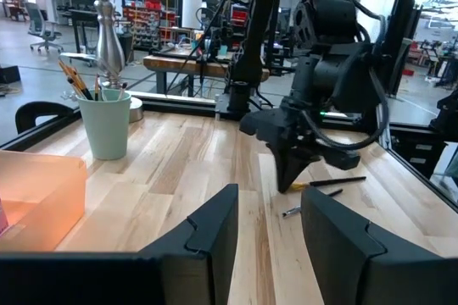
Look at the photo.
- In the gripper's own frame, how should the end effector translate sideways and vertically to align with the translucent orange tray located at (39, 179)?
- Left 11 inches / down 4 inches.
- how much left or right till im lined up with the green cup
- Left 9 inches.
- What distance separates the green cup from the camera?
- 17 inches.
